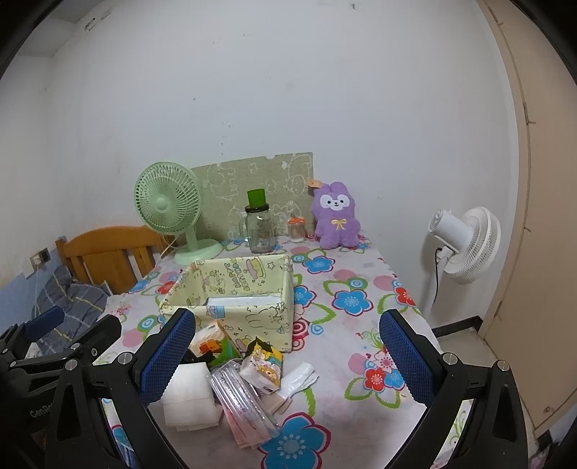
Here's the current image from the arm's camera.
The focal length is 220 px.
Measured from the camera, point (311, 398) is 240 millimetres away.
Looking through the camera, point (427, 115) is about 598 millimetres away.
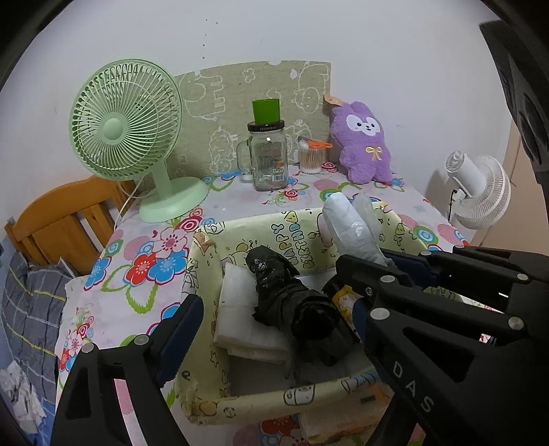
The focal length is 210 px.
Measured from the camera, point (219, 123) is 450 millimetres away.
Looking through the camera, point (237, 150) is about 499 millimetres away.
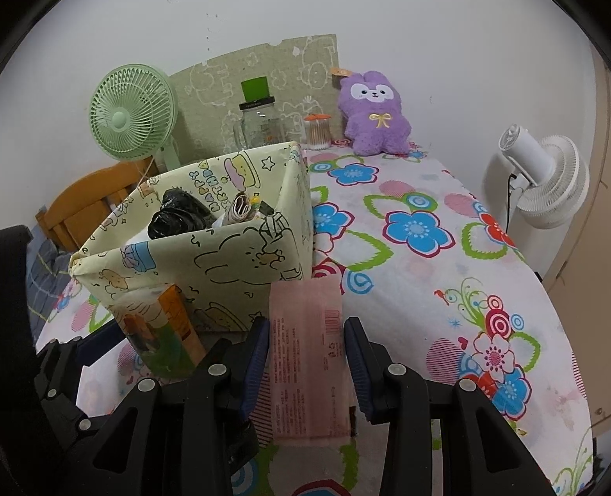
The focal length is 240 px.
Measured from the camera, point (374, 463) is 92 millimetres away.
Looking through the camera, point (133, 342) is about 130 millimetres away.
